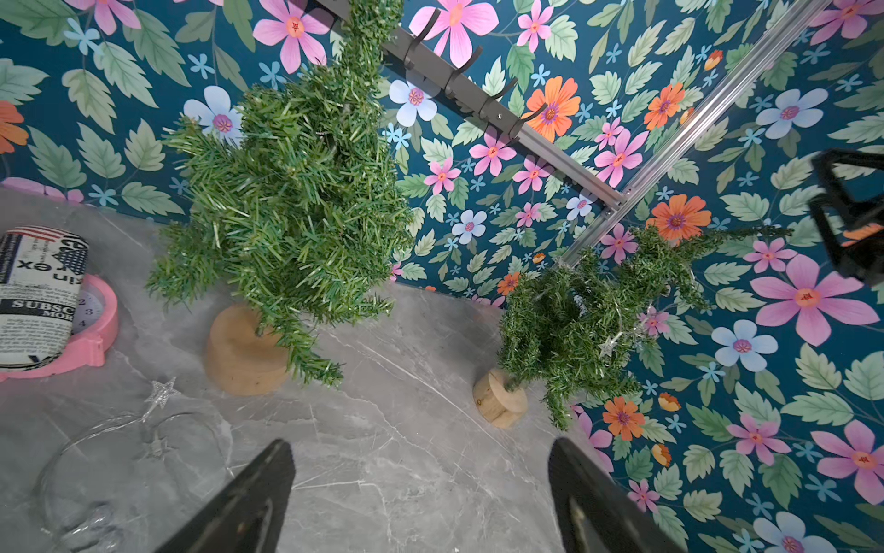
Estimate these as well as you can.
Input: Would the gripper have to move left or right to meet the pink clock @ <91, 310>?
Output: I'm going with left.
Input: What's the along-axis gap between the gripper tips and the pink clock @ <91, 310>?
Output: The pink clock @ <91, 310> is 21.8 cm ahead.
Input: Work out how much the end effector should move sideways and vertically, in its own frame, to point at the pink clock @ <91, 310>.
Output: Shift 35.9 cm to the left and 8.9 cm down.
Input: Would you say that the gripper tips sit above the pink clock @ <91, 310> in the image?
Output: No.
